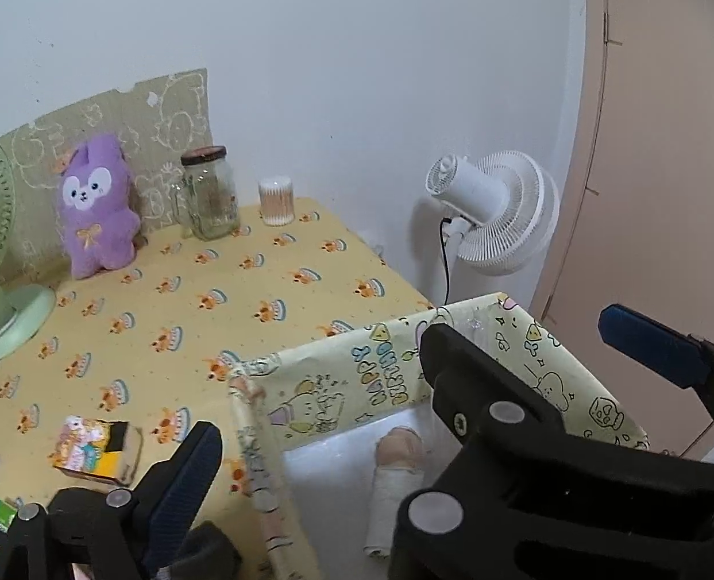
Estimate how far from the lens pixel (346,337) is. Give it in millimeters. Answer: 201 mm
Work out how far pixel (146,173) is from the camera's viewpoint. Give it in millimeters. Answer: 518 mm
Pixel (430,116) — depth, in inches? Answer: 28.5 in
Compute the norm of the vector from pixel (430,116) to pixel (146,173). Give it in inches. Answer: 23.5 in
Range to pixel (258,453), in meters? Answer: 0.137 m
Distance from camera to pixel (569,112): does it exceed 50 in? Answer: nope
